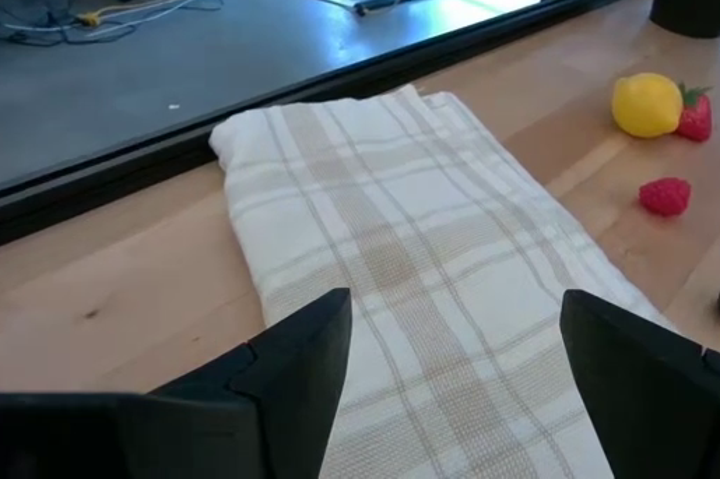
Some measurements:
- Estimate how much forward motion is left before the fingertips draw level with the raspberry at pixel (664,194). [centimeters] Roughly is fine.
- around 17 cm
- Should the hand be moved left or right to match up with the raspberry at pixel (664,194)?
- right
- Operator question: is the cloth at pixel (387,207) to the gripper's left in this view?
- yes
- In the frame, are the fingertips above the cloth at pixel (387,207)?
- no
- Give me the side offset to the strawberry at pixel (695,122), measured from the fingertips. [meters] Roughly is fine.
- 0.20 m right
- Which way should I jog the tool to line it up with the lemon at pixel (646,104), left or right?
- right
